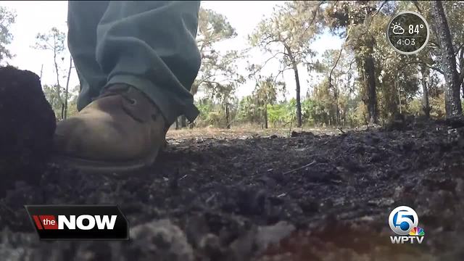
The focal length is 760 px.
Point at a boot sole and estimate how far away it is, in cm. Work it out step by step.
Location: (106, 164)
Opposite edges: (51, 161), (153, 162)
Span in pixels = √((153 − 51)² + (162 − 161)²) = 102 px
Actual span ≈ 17.1 cm
Distance from the camera = focal length × actual span / span in pixels = 760 × 17.1 / 102 = 127.4 cm
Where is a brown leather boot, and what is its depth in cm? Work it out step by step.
Location: (112, 133)
Opposite edges: (54, 149), (163, 117)
Span in pixels = √((163 − 54)² + (149 − 117)²) = 114 px
Actual span ≈ 19.4 cm
Distance from the camera = focal length × actual span / span in pixels = 760 × 19.4 / 114 = 129.3 cm
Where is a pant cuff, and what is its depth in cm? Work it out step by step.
Location: (159, 98)
Opposite edges: (114, 75), (196, 117)
Span in pixels = √((196 − 114)² + (117 − 75)²) = 92 px
Actual span ≈ 16.6 cm
Distance from the camera = focal length × actual span / span in pixels = 760 × 16.6 / 92 = 137.1 cm
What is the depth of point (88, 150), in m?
1.271
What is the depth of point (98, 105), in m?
1.321
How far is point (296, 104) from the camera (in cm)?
141.6
